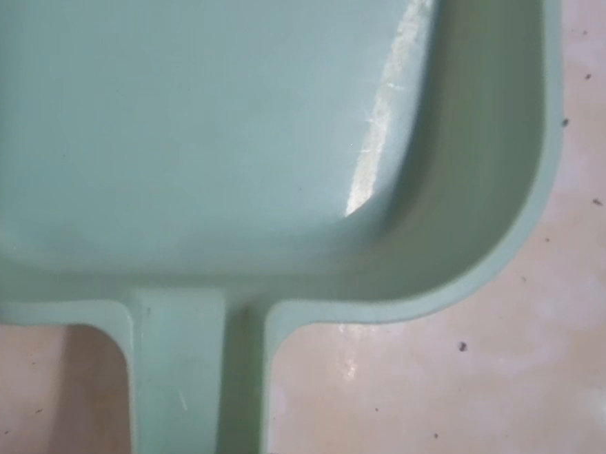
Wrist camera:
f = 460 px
depth from camera for the teal dustpan seen at (186, 49)
Tell me briefly.
=> Maybe 10.4 cm.
How far is the point at (69, 2) from where the picture was taken? Tell me briefly.
=> 9.6 cm or so.
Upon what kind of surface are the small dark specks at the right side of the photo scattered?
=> On a pinkish, glossy surface
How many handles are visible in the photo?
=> There is one handle visible.
Give me the range from the camera to the point at (23, 77). Tell me briefly.
=> Approximately 9.4 cm.
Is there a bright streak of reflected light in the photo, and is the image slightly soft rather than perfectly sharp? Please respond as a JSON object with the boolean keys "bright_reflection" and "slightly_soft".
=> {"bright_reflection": true, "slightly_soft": true}
distance camera the point at (374, 397)
Tell me briefly.
=> Estimated at 13.2 cm.
